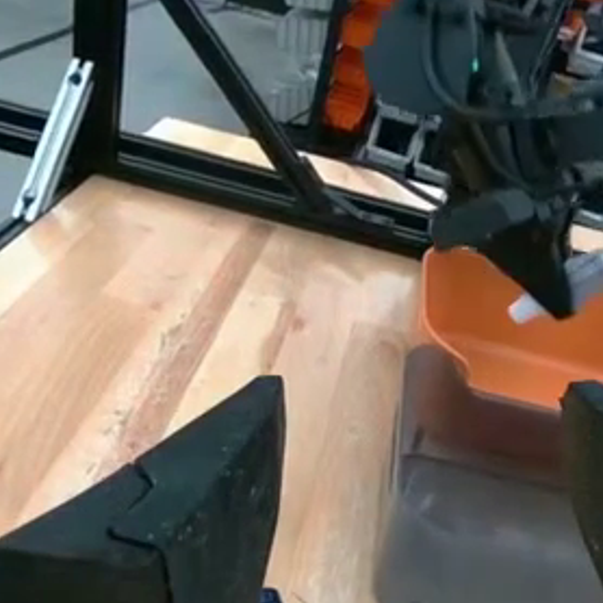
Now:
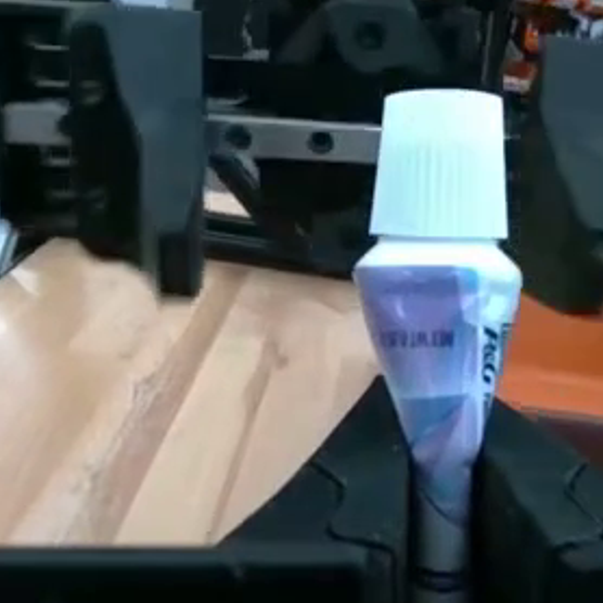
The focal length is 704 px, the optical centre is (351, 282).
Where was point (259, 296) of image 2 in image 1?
[281, 254]
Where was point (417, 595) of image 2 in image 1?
moved
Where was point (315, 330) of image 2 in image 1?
[330, 295]
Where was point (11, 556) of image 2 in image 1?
on the gripper
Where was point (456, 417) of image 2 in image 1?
moved
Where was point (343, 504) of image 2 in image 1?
on the gripper
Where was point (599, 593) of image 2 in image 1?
on the gripper
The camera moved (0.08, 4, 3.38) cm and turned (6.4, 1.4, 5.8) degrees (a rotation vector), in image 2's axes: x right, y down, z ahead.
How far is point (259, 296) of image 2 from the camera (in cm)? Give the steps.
Same point in image 1: (281, 254)
Lens distortion: small
Without the rotation = (281, 254) rotated by (-6.4, -1.4, -5.8) degrees = (265, 341)
Parallax in y = 341 - 296 = 45 px
Pixels from centre = 341 - 282 = 59 px
Depth = (focal length * move down - pixels from centre * move ahead) / parallax = (704 * 4 - 59 * 3.38) / 45 = (2816 - 199.42) / 45 = 2616.58 / 45 = 58.1 cm
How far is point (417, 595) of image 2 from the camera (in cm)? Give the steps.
Same point in image 1: it moved, so can't triangulate
Estimated depth ≈ 7.9 cm
